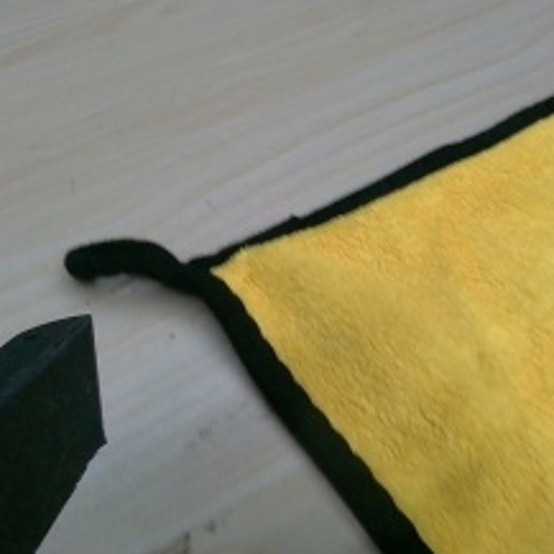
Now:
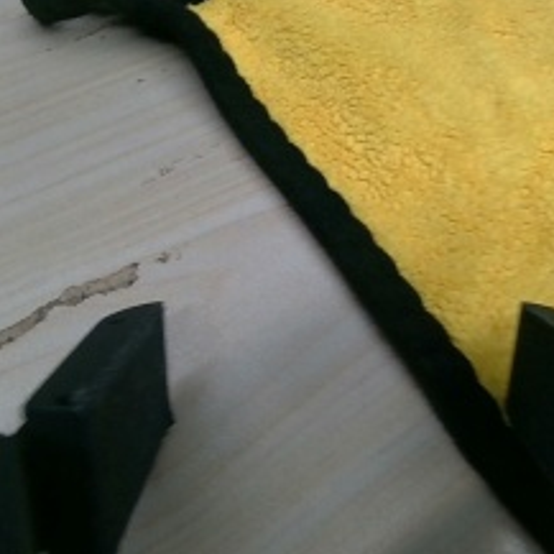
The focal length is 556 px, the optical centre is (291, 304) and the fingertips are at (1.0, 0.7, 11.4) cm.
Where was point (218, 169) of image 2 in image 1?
[250, 430]
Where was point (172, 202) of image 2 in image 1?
[213, 467]
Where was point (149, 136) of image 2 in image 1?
[186, 396]
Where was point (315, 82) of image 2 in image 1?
[328, 342]
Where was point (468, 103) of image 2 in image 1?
[457, 357]
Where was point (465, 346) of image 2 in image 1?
out of view
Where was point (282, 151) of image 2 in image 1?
[307, 415]
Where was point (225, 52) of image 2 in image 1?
[249, 314]
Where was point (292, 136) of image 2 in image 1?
[314, 398]
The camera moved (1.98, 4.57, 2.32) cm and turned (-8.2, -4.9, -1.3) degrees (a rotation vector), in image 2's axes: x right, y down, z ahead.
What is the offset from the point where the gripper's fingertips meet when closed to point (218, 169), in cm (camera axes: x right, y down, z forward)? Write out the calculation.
Match in image 1: (250, 430)
Lens distortion: small
Corrected for the turn = (250, 430) rotated by (8.2, 4.9, 1.3) degrees = (296, 348)
Disparity in y = 348 - 169 = 179 px
Pixels from centre = 348 - 304 = 44 px
Depth = (focal length · move down - pixels from centre · move ahead) / disparity = (556 · 4.57 - 44 · 2.32) / 179 = (2540.92 - 102.08) / 179 = 2438.84 / 179 = 13.6 cm
Right of the camera = (x - centre x) · depth / focal length = (218 - 291) · 13.6 / 556 = -1.8 cm
Down from the camera = (y - centre y) · depth / focal length = (169 - 304) · 13.6 / 556 = -3.3 cm
Offset = (right, down, depth) - fingertips = (-1.8, -3.3, 13.6) - (1.0, 0.7, 11.4) = (-2.8, -4.0, 2.2) cm
Between the fingers? no
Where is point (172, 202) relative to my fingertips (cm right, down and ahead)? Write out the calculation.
Match in image 1: (213, 467)
Lens distortion: small
Corrected for the turn = (213, 467) rotated by (8.2, 4.9, 1.3) degrees = (260, 381)
Disparity in y = 381 - 202 = 179 px
Pixels from centre = 381 - 304 = 77 px
Depth = (focal length · move down - pixels from centre · move ahead) / disparity = (556 · 4.57 - 77 · 2.32) / 179 = (2540.92 - 178.64) / 179 = 2362.28 / 179 = 13.2 cm
Right of the camera = (x - centre x) · depth / focal length = (172 - 291) · 13.2 / 556 = -2.8 cm
Down from the camera = (y - centre y) · depth / focal length = (202 - 304) · 13.2 / 556 = -2.4 cm
Offset = (right, down, depth) - fingertips = (-2.8, -2.4, 13.2) - (1.0, 0.7, 11.4) = (-3.8, -3.1, 1.8) cm
Between the fingers? no
